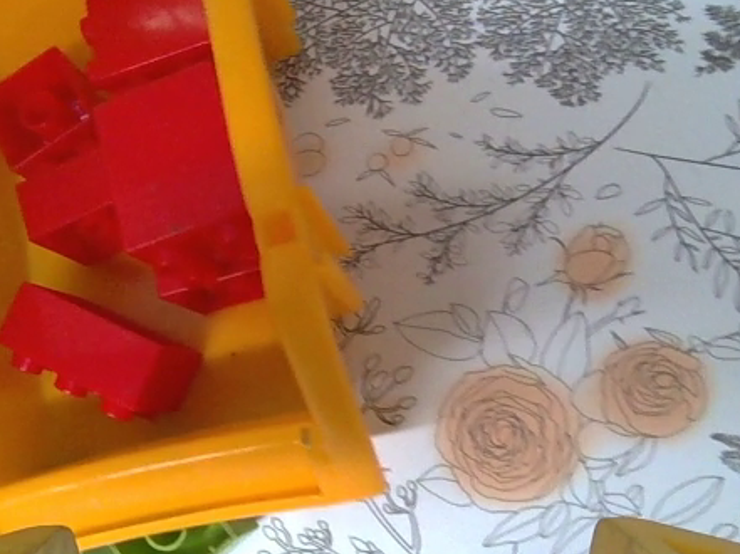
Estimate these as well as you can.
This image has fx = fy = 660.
Is the red lego located at (141, 371) small enough across to fit between gripper fingers set to 5 cm? True or false?

true

In which direction, left or right, would the red lego located at (141, 371) need to slide to be horizontally centred in this wrist-camera image?

right

